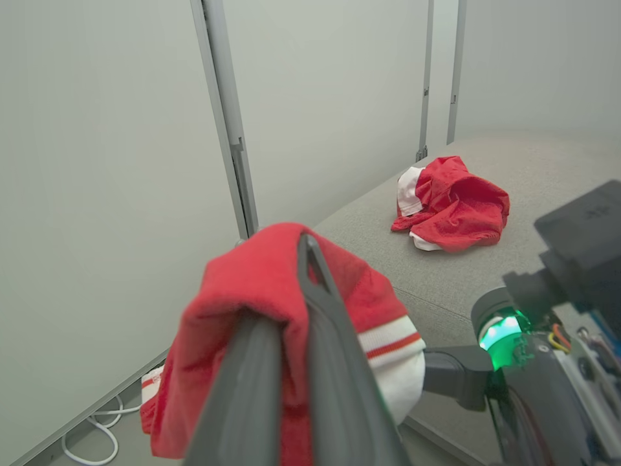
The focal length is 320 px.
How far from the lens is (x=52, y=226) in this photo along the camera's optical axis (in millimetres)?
509

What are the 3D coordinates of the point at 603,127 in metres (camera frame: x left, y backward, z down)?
(-1.009, -1.061, -0.362)

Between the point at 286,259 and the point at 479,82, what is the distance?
1.538 m

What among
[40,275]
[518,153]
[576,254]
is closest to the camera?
[576,254]

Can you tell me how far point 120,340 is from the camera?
653 millimetres

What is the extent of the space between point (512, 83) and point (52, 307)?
1.578 meters

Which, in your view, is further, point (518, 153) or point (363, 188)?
point (363, 188)

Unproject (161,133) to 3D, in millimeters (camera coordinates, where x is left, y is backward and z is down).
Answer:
(301, -618, -202)

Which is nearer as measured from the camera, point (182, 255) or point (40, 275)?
point (40, 275)

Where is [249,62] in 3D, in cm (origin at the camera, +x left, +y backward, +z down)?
(14.5, -72.8, -40.6)

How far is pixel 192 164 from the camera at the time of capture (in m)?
0.687

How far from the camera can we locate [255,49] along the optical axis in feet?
2.391

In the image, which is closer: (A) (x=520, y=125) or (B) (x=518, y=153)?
(B) (x=518, y=153)

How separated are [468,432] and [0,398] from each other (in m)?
0.755

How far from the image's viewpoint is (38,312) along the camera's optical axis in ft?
1.711

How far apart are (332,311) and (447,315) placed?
0.409 meters

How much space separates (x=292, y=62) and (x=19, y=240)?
0.717 metres

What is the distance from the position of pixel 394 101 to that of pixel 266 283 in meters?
1.348

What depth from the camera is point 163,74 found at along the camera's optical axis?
594 mm

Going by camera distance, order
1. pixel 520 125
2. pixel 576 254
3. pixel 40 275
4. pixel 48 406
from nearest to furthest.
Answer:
pixel 576 254
pixel 40 275
pixel 48 406
pixel 520 125

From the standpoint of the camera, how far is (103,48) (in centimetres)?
50.5

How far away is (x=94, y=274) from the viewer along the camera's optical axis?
0.581 m

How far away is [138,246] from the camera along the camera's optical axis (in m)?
0.638
